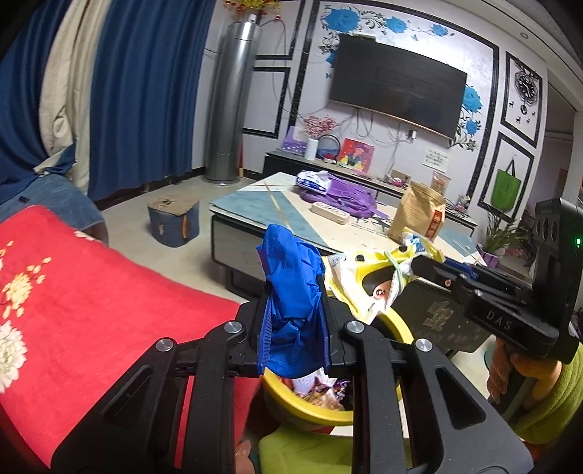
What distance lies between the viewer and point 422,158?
1.763 meters

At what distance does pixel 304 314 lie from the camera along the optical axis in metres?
0.092

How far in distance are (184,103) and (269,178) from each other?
1311 mm

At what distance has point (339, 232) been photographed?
82.8cm

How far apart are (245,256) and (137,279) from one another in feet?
2.063

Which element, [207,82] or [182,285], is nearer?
[182,285]

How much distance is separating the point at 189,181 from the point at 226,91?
1.021 metres

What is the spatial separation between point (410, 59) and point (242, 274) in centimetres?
220.0

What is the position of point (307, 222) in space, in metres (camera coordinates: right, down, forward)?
(0.063, -0.036, 0.852)

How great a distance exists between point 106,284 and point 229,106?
2181 mm

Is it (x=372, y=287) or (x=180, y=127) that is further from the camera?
(x=180, y=127)

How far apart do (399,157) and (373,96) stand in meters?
0.617

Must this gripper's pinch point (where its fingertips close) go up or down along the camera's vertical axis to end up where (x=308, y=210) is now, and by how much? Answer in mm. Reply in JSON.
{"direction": "up", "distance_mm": 126}

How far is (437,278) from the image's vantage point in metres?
0.150

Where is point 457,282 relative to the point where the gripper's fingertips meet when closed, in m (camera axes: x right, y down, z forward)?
(0.125, 0.003, 0.002)

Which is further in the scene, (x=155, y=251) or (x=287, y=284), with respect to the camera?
(x=155, y=251)

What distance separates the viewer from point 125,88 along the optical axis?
43.20 inches

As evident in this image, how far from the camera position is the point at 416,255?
6.90 inches

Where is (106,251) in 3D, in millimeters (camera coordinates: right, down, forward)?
(-301, 32, 273)

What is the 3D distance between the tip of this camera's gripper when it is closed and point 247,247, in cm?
73.8

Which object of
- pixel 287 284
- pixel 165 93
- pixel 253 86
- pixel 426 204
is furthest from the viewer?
pixel 253 86

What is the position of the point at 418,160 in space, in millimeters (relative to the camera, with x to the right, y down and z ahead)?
(1198, -674, 1786)

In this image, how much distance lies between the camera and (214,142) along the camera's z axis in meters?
2.104

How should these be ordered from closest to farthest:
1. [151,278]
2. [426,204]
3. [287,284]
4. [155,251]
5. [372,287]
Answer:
[287,284], [372,287], [151,278], [426,204], [155,251]

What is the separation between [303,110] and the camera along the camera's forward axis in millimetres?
2033

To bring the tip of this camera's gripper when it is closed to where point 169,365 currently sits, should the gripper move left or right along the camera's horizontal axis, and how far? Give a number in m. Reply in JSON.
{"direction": "left", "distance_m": 0.037}

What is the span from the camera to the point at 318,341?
0.085 m
